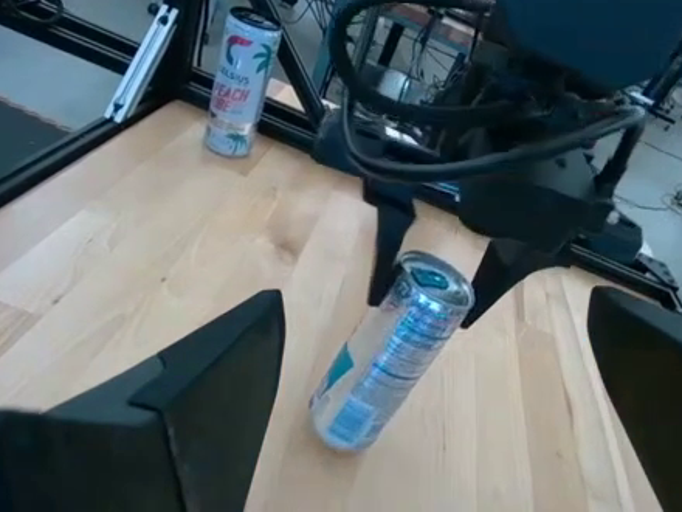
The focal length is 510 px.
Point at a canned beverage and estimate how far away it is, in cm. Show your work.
Location: (386, 356)
Edges: (353, 332), (421, 376)
Apparent size = √((421 − 353)² + (376 − 332)²) = 81 px
Real size ≈ 4.7 cm
Depth = focal length × real size / apparent size = 510 × 4.7 / 81 = 29.6 cm
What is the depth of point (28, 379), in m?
0.304
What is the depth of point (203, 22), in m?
0.613
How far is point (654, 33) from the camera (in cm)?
16.1
